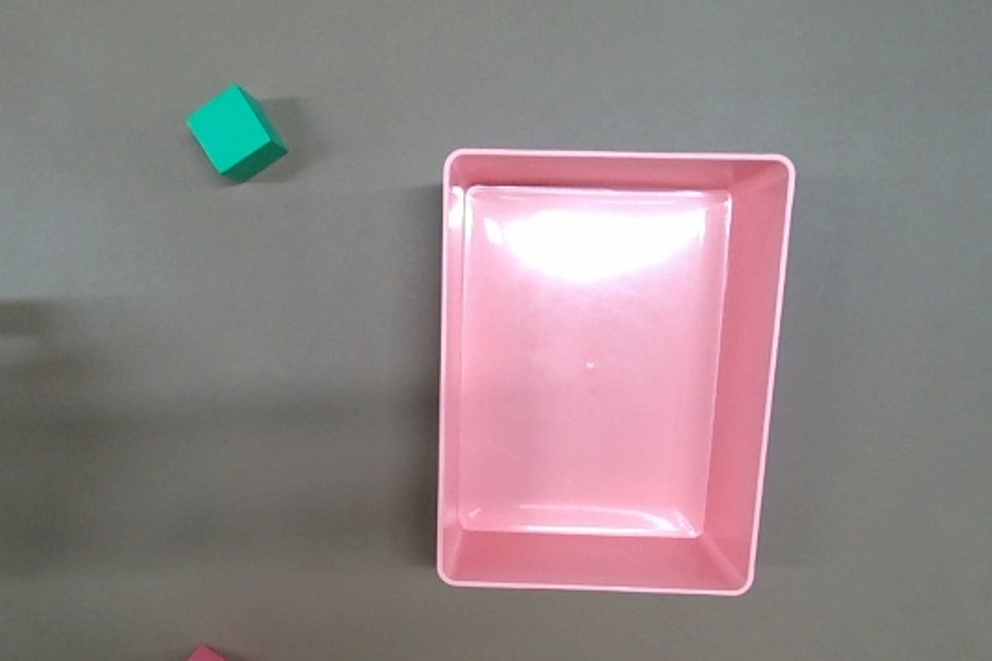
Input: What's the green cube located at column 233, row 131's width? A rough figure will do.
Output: 0.05 metres
